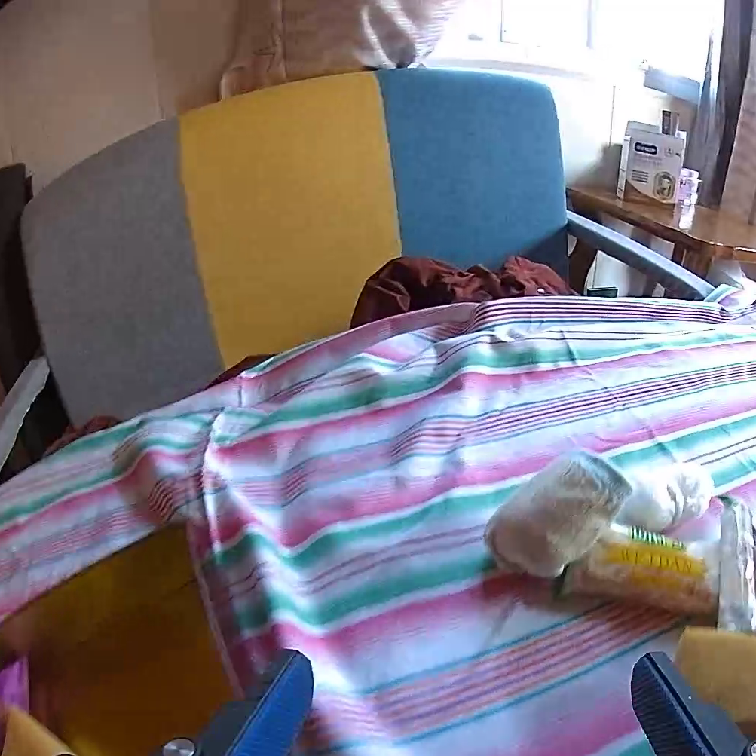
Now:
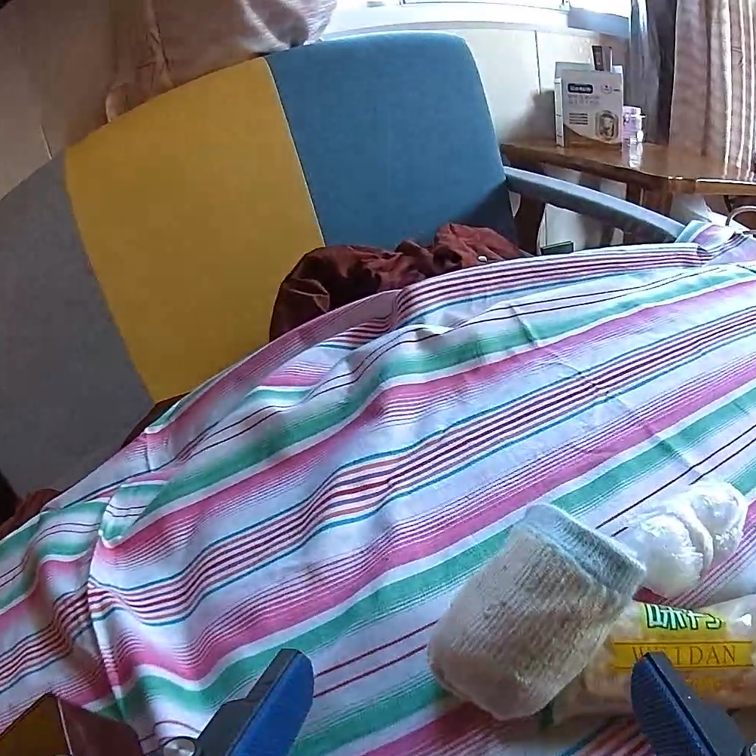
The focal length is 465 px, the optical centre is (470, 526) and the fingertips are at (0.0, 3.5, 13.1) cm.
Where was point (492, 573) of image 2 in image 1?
[537, 479]
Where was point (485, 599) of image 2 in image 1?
[532, 491]
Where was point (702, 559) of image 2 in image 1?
[674, 508]
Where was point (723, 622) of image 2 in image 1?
[685, 546]
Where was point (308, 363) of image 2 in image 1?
[400, 345]
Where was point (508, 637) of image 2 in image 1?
[546, 509]
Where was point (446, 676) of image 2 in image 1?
[500, 538]
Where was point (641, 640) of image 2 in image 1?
[627, 547]
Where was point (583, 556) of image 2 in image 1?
[596, 470]
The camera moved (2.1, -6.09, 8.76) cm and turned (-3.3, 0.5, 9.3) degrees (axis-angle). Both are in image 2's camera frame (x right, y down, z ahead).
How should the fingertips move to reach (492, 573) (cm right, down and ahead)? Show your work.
Match in image 1: (537, 479)
Lens distortion: small
With the camera's turn undone = (537, 479) rotated by (3.3, -0.5, -9.3) degrees = (523, 442)
Parallax in y = 442 - 573 = -131 px
Pixels from centre = 442 - 526 = -84 px
Depth = (focal length × move down - pixels from centre × move ahead) / parallax = (465 × (-6.09) - (-84) × 8.76) / (-131) = (-2831.85 - (-735.84)) / (-131) = -2096.01 / (-131) = 16.0 cm
Right of the camera = (x - centre x) × depth / focal length = (492 - 470) × 16.0 / 465 = 0.8 cm
Down from the camera = (y - centre y) × depth / focal length = (573 - 526) × 16.0 / 465 = 1.6 cm
From the fingertips = (right, down, depth) - fingertips = (0.8, 1.6, 16.0) - (0.0, 3.5, 13.1) = (0.8, -1.9, 2.9) cm
Between the fingers? no
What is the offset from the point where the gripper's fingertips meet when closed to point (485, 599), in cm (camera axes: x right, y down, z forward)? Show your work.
Match in image 1: (532, 491)
Lens distortion: small
With the camera's turn undone = (532, 491) rotated by (3.3, -0.5, -9.3) degrees = (520, 455)
Parallax in y = 455 - 599 = -144 px
Pixels from centre = 455 - 526 = -71 px
Depth = (focal length × move down - pixels from centre × move ahead) / parallax = (465 × (-6.09) - (-71) × 8.76) / (-144) = (-2831.85 - (-621.96)) / (-144) = -2209.89 / (-144) = 15.3 cm
Right of the camera = (x - centre x) × depth / focal length = (485 - 470) × 15.3 / 465 = 0.5 cm
Down from the camera = (y - centre y) × depth / focal length = (599 - 526) × 15.3 / 465 = 2.4 cm
From the fingertips = (right, down, depth) - fingertips = (0.5, 2.4, 15.3) - (0.0, 3.5, 13.1) = (0.5, -1.1, 2.2) cm
Between the fingers? no
